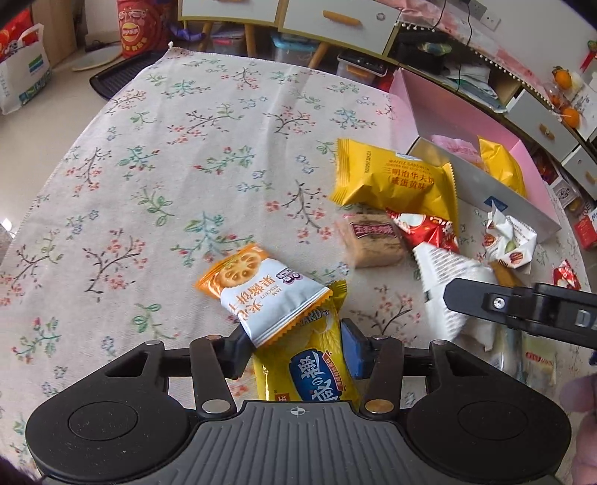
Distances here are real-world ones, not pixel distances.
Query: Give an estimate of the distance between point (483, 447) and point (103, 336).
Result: That's roughly 189 millimetres.
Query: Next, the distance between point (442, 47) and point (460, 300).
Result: ~968 millimetres
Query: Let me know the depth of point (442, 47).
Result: Looks like 638 millimetres.
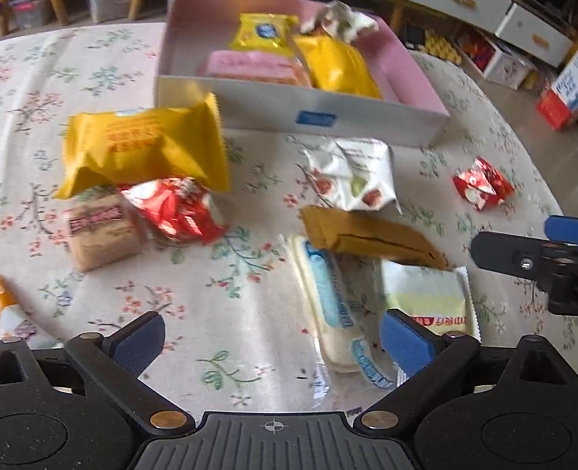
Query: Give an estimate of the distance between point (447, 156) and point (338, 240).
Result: That's roughly 193 millimetres.
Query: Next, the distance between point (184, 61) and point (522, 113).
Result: ~1464 millimetres
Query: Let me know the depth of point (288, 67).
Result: Looks like 283 millimetres.
